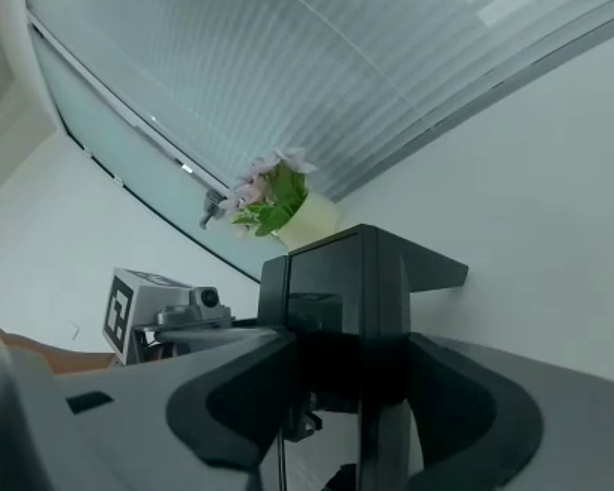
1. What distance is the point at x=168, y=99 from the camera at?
In this image, the depth of the point at x=168, y=99 is roughly 49.9 cm.
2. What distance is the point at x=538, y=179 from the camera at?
In this image, the depth of the point at x=538, y=179 is roughly 13.1 cm.
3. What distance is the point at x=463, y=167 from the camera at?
In this image, the depth of the point at x=463, y=167 is roughly 22.3 cm.
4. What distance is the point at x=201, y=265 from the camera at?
In this image, the depth of the point at x=201, y=265 is roughly 153.7 cm.
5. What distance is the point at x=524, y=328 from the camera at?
In this image, the depth of the point at x=524, y=328 is roughly 10.9 cm.
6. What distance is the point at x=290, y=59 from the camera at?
In this image, the depth of the point at x=290, y=59 is roughly 30.7 cm.
